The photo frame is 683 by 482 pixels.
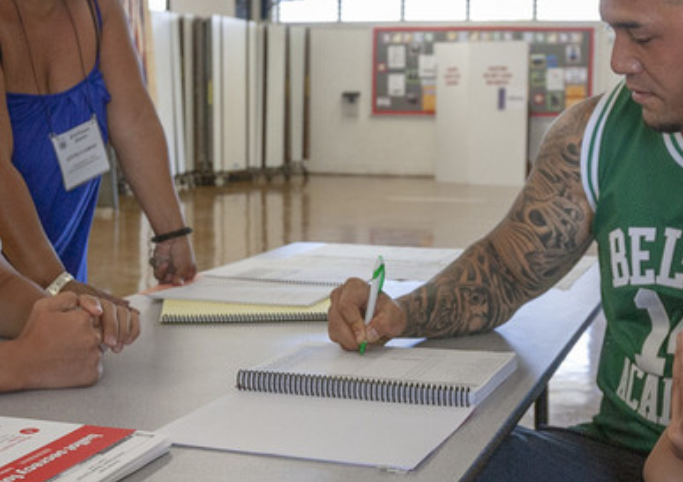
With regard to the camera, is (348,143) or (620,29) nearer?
(620,29)

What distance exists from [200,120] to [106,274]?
252 inches

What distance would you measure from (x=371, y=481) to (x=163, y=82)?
11.5 m

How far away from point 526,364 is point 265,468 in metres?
0.61

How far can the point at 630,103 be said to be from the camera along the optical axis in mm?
1780

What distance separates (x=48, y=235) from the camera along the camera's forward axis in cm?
249

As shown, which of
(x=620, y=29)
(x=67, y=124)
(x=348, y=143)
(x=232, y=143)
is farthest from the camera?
(x=348, y=143)

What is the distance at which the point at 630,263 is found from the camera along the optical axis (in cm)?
169

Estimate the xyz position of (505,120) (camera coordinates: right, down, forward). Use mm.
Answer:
(2100, -1534, 15086)

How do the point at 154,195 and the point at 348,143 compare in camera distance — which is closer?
the point at 154,195

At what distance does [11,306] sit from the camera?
6.14 ft

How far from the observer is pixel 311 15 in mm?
16887

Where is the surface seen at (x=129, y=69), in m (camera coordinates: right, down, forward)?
(-0.47, -0.38, 2.63)

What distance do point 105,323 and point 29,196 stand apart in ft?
2.28

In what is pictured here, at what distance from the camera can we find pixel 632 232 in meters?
1.70

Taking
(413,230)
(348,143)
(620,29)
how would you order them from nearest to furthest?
(620,29)
(413,230)
(348,143)

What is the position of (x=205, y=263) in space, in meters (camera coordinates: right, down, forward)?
(-0.87, 0.15, 7.50)

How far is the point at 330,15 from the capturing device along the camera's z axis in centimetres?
1687

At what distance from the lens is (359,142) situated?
16863 millimetres

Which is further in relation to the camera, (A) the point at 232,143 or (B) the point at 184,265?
(A) the point at 232,143

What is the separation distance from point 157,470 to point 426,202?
11.3 metres

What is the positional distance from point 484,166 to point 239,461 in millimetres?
14284

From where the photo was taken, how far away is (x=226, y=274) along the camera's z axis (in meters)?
2.44
